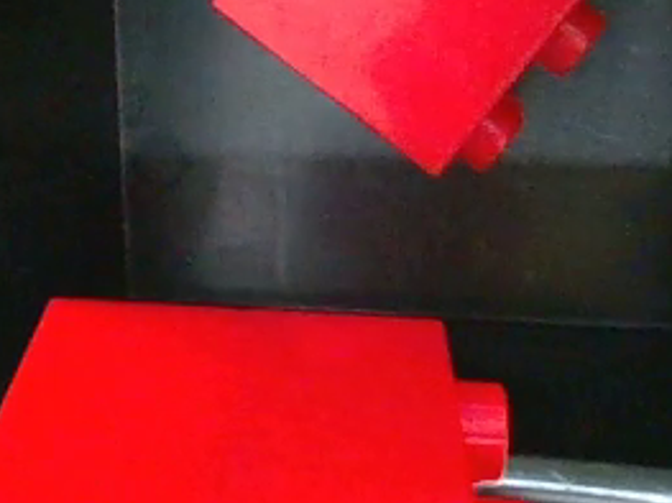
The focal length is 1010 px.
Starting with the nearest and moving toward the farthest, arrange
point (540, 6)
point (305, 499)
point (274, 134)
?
point (305, 499) < point (540, 6) < point (274, 134)

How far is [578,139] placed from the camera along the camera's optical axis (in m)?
0.160

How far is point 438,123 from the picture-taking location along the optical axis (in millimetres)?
132

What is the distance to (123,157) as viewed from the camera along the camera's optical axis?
0.560ft

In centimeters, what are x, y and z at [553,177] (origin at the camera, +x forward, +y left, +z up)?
(16.2, -3.4, 1.2)

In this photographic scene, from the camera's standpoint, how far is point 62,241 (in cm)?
15.1

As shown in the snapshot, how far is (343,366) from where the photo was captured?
90 millimetres

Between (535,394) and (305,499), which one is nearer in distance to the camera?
(305,499)

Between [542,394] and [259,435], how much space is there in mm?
74

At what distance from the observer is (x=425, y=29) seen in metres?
0.129

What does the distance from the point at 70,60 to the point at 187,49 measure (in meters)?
0.022

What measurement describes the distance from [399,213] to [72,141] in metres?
0.054

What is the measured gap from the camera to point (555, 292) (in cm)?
16.6

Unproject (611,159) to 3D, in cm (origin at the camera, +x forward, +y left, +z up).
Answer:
(16.0, -4.2, 1.4)

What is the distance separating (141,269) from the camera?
175 millimetres

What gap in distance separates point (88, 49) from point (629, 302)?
0.095m

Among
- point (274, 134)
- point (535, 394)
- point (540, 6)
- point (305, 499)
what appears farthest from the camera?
point (274, 134)

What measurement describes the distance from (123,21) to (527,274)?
0.258 ft

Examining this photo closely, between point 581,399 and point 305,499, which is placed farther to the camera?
point 581,399

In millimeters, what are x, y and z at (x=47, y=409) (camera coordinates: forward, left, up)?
(82, 24, -13)

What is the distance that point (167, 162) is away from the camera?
17.0cm

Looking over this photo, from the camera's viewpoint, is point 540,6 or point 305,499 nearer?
point 305,499
